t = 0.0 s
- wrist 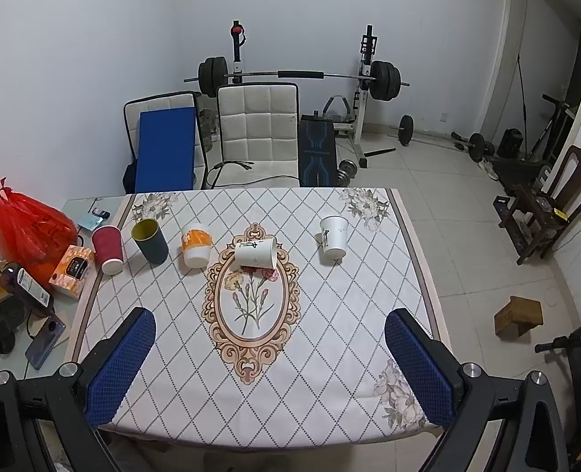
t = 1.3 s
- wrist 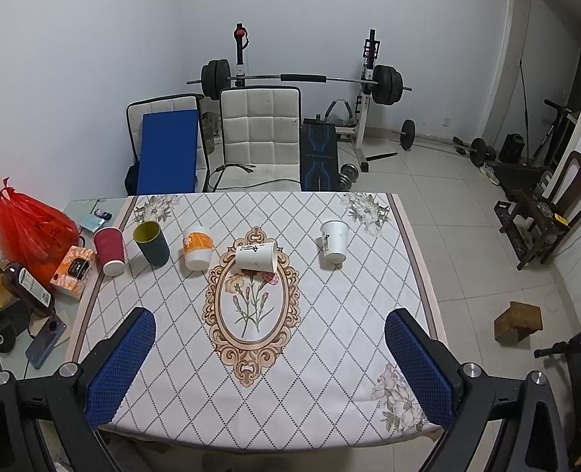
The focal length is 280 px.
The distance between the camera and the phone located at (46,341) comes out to 46.7 cm.
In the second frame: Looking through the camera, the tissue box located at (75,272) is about 56.5 cm away.
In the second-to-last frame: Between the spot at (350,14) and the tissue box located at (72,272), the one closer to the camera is the tissue box located at (72,272).
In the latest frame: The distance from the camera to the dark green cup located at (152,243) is 59.5 cm.
